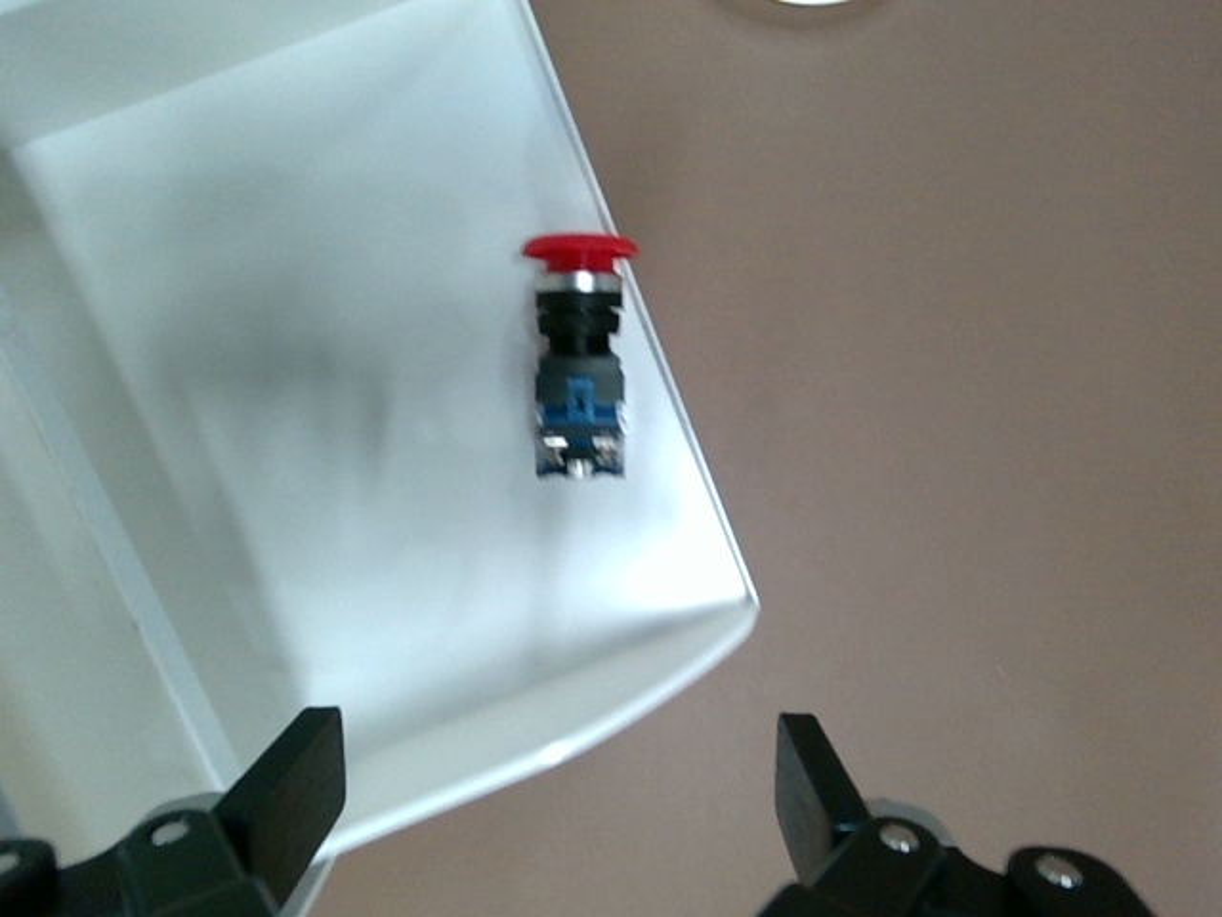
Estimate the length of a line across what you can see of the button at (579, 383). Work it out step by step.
True size ≈ 8.0 cm
Edge pixels: (579, 234), (579, 478)
Apparent size = 478 - 234 = 244 px
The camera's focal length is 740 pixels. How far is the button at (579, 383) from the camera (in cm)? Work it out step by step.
Distance = focal length · true size / apparent size = 740 · 8.0 / 244 = 24.3 cm
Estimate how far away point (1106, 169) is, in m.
0.415
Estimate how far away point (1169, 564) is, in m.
0.430
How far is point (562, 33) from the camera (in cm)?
40.3
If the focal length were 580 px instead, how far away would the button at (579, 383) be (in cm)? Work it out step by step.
Distance = focal length · true size / apparent size = 580 · 8.0 / 244 = 19.0 cm
